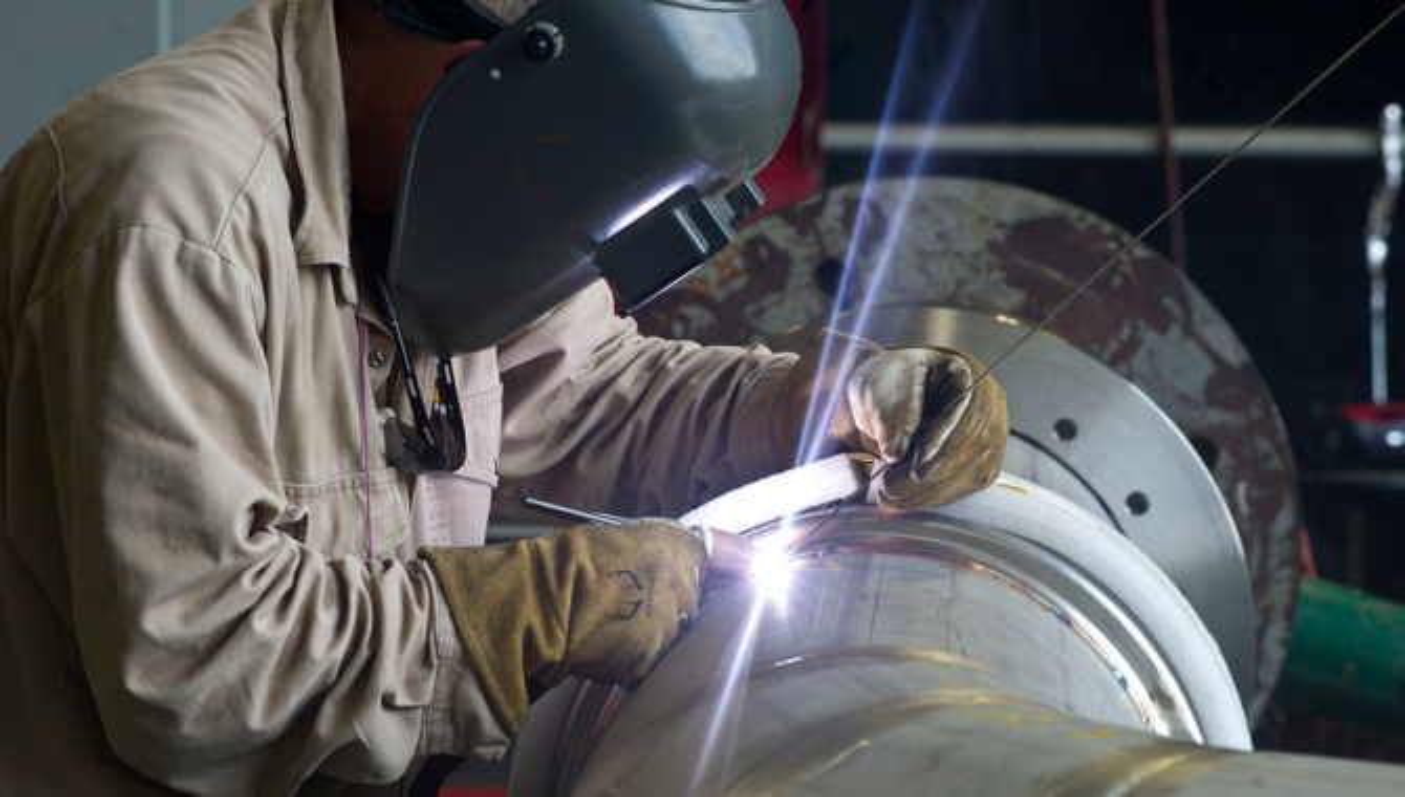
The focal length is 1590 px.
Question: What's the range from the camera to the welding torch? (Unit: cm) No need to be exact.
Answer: 112

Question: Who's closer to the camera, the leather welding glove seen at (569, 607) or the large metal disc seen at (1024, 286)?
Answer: leather welding glove

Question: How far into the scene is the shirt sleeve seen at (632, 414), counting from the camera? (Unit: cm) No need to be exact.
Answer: 145

